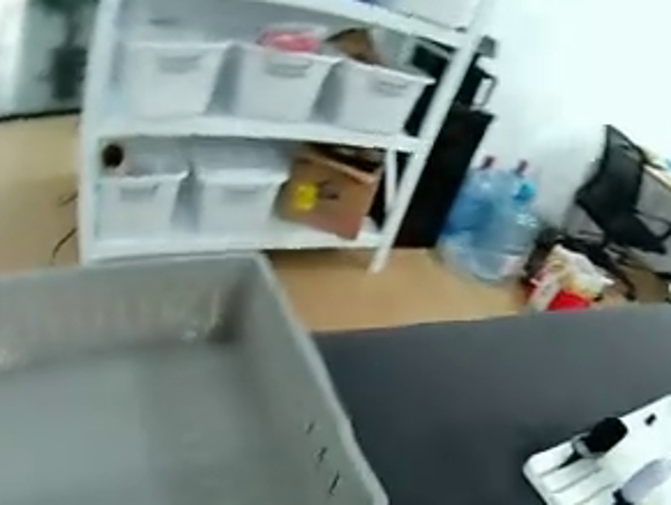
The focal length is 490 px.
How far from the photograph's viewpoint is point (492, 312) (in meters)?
1.943

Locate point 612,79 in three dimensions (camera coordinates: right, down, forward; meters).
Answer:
(1.438, -1.050, 2.286)

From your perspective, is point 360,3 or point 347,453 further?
point 360,3

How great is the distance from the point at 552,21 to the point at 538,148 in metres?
0.739

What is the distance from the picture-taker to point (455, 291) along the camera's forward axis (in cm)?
202.8

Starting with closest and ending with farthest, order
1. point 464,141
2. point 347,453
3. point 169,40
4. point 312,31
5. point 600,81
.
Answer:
point 347,453, point 169,40, point 312,31, point 464,141, point 600,81

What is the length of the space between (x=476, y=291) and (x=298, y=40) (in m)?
1.323

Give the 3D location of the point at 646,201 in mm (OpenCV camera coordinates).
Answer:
(1969, -418, 2691)

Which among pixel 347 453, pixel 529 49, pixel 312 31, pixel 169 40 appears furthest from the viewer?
pixel 529 49

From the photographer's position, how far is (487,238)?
211.3cm

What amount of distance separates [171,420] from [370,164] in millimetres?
1530

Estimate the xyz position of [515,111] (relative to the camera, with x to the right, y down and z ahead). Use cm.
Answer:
(86.1, -74.8, 229.3)

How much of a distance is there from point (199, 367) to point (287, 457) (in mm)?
113

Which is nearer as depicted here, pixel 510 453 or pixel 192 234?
pixel 510 453

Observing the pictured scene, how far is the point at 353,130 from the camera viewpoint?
5.251 feet

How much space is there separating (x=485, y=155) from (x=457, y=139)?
0.554 m

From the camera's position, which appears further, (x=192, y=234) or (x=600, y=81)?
(x=600, y=81)

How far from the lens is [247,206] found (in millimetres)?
1643

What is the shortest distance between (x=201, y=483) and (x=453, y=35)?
153.1 centimetres

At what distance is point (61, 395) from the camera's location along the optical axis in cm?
33.1

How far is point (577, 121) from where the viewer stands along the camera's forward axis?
7.929ft

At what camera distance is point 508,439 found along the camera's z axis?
38.8 cm

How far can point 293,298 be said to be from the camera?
1.721 metres
